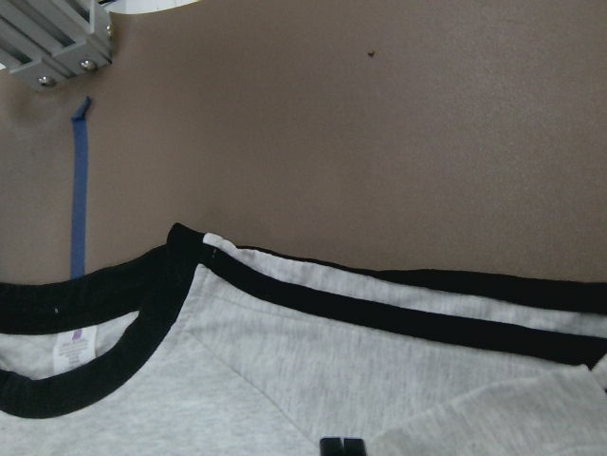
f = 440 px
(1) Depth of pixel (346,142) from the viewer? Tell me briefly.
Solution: 8.8in, roughly.
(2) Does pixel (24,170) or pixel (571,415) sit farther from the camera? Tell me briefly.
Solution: Pixel (24,170), I'd say.
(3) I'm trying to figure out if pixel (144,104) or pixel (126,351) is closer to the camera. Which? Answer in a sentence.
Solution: I'd say pixel (126,351).
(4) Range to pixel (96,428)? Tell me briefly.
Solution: Approximately 8.7in.
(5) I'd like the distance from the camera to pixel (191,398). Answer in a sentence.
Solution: That's 8.2in.
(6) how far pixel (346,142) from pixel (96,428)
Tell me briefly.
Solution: Straight line: 7.6in.
